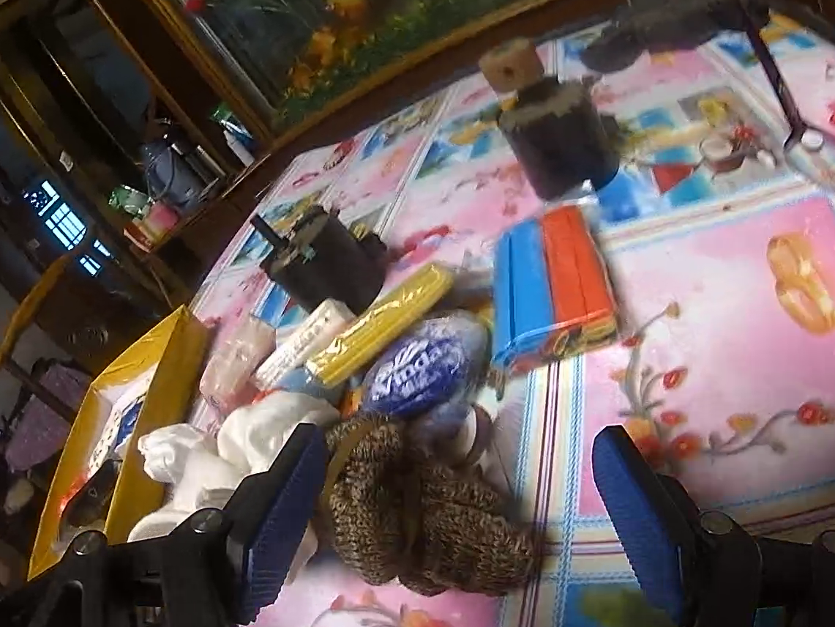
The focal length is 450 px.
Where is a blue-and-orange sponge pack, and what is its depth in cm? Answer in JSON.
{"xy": [552, 291], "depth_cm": 18.6}
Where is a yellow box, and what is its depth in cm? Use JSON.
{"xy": [174, 345], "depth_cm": 36.8}
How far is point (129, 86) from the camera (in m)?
1.678
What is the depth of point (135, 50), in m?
1.189
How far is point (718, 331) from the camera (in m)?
0.152
